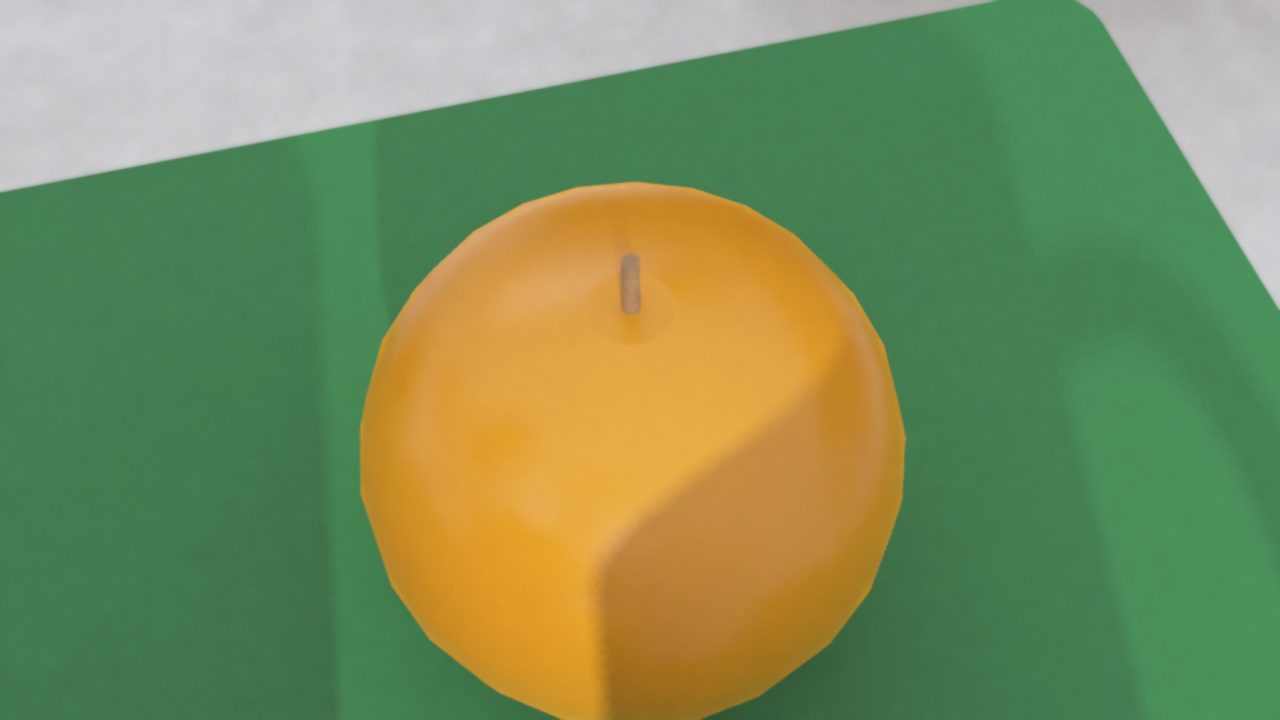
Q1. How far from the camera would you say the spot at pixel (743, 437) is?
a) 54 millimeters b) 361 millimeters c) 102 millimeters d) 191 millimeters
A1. d

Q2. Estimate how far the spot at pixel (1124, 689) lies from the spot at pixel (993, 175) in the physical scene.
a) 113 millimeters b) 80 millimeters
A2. a

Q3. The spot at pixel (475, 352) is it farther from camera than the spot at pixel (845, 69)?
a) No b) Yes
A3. a

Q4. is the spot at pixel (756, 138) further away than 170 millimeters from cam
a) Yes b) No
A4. a

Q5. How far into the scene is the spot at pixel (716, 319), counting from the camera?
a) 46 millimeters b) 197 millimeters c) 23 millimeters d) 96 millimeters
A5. b

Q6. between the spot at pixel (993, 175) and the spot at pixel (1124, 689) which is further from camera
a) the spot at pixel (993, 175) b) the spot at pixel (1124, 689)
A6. a

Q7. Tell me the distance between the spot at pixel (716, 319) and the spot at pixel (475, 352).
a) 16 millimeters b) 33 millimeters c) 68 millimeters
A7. b

